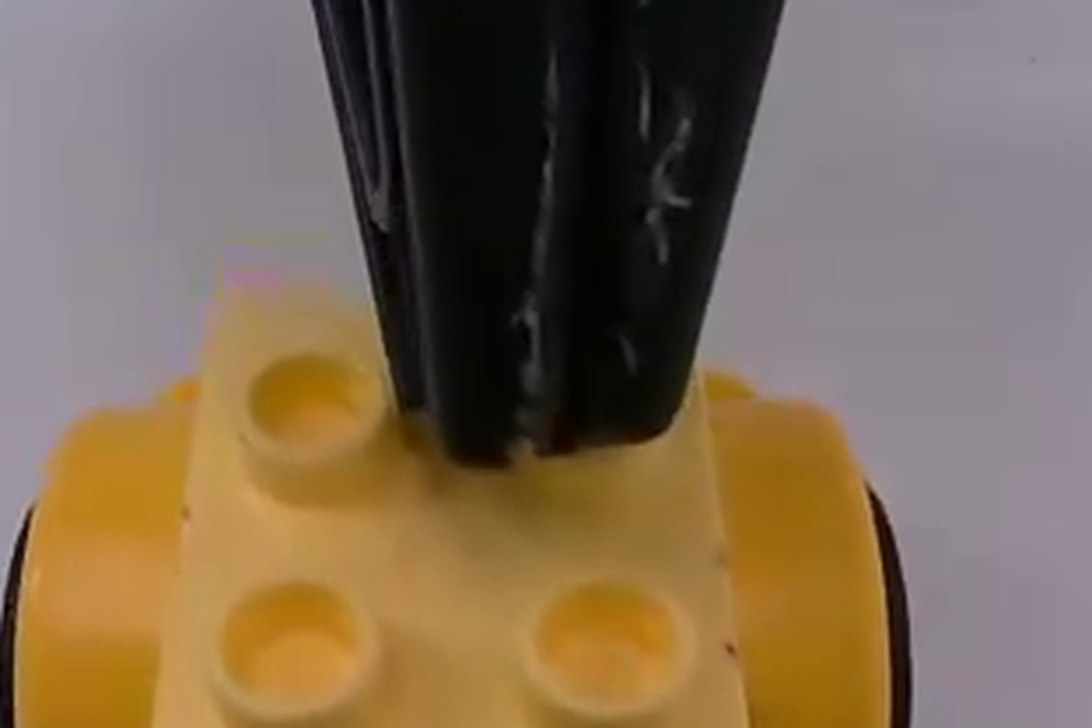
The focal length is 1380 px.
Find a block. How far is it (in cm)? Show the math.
Location: (453, 715)
Edge pixels: (166, 617), (729, 617)
Size in pixels = 729 - 166 = 563 px
Real size ≈ 3.2 cm
Depth = focal length · real size / size in pixels = 1380 · 3.2 / 563 = 7.8 cm
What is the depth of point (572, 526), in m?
0.080
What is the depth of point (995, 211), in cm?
14.7
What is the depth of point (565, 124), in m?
0.063
